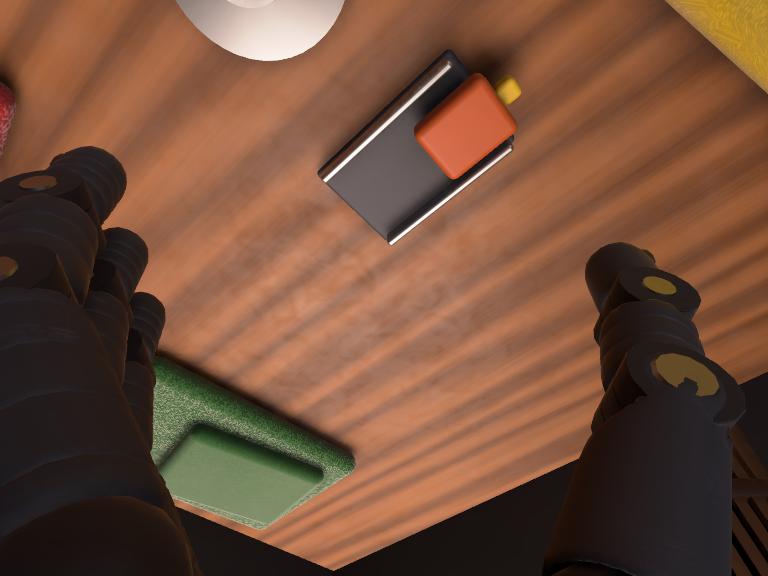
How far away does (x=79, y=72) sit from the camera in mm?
328

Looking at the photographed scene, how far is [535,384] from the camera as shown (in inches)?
21.64

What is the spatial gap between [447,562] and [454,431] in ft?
5.53

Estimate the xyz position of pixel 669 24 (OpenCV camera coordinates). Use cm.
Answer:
(20.5, -19.0, 32.5)

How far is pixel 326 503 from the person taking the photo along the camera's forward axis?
0.69 meters

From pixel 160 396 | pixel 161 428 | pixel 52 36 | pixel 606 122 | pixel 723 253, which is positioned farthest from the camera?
pixel 161 428

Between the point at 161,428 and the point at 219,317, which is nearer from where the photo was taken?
the point at 219,317

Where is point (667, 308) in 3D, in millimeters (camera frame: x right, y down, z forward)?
(67, 5, 106)

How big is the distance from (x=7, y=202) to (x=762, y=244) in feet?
1.86

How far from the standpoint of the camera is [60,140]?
35.6cm

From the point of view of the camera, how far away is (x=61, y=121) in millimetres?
347

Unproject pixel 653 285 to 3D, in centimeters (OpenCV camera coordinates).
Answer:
(6.8, -0.1, 11.4)

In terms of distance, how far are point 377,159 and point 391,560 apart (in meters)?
2.27

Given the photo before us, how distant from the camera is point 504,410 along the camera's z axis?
0.58m

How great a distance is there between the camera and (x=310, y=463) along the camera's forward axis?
577mm

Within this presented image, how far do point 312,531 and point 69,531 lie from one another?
805mm

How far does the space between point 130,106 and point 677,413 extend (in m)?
0.39

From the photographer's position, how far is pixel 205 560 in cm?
186.9

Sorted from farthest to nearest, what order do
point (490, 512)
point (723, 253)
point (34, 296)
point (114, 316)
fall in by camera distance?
point (490, 512)
point (723, 253)
point (114, 316)
point (34, 296)

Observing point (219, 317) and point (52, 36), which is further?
point (219, 317)

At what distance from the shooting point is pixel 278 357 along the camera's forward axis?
50.5 cm

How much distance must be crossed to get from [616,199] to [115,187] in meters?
0.41
